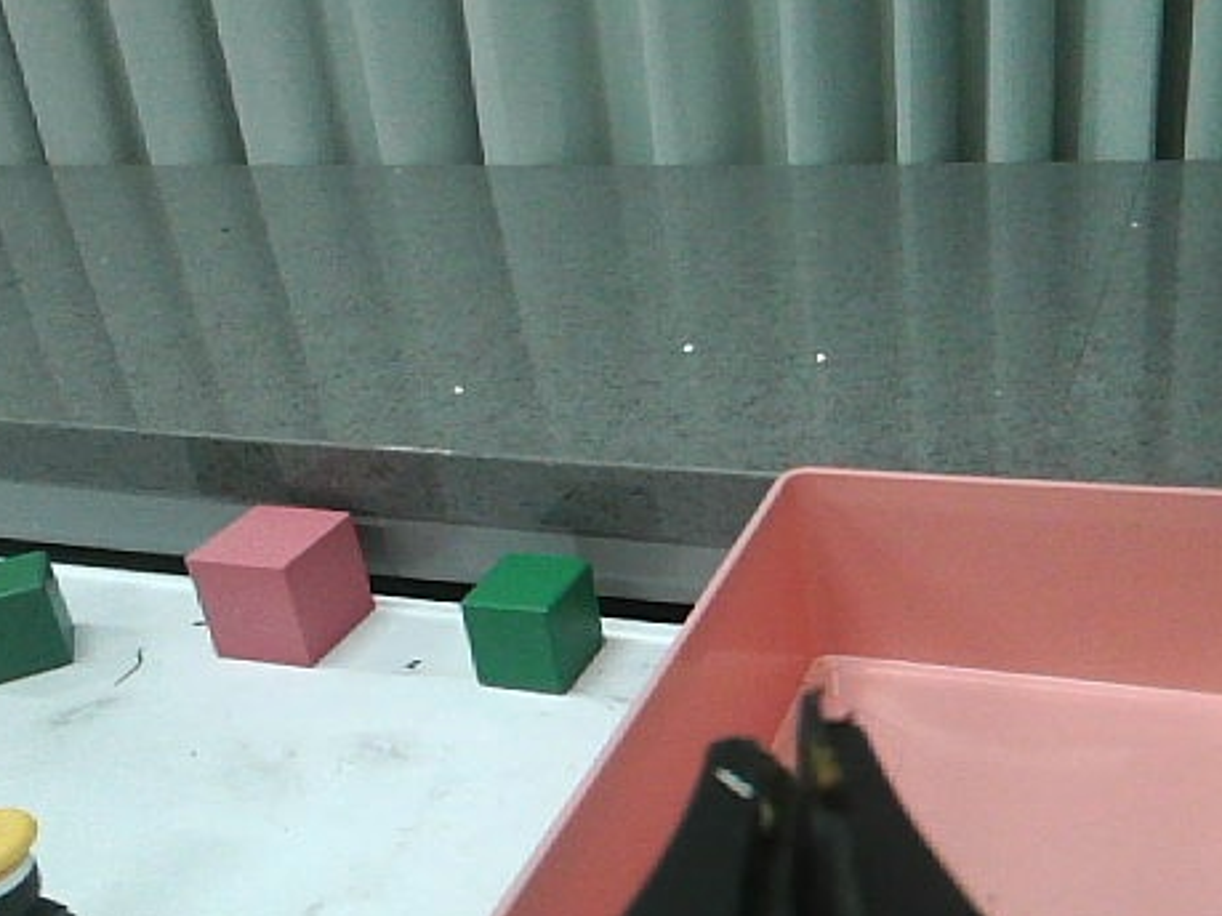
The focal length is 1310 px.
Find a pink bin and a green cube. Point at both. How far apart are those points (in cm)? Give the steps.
Pink bin: at (1103, 690), depth ≈ 60.2 cm
Green cube: at (536, 627), depth ≈ 62.5 cm
Gap across the image ≈ 26.5 cm
Depth gap = 62.5 − 60.2 = 2.3 cm
Distance = √(gap across the image² + depth gap²) = √(26.5² + 2.3²) = 26.6 cm
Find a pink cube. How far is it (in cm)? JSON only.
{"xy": [280, 579], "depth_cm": 66.1}
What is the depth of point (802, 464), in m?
0.636
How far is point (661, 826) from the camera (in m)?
0.469
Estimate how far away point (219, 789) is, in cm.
60.2
